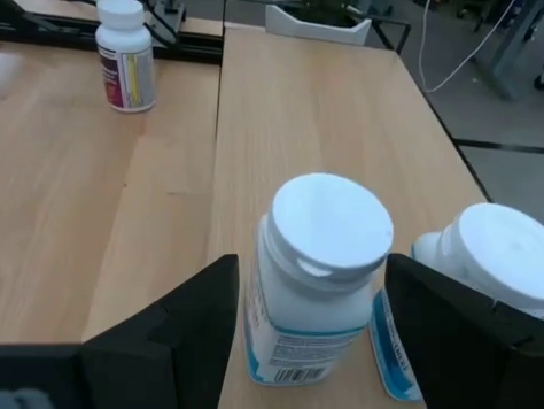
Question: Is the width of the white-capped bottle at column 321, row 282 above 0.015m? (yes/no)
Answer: Yes.

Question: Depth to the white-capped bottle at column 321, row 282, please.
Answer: About 101mm.

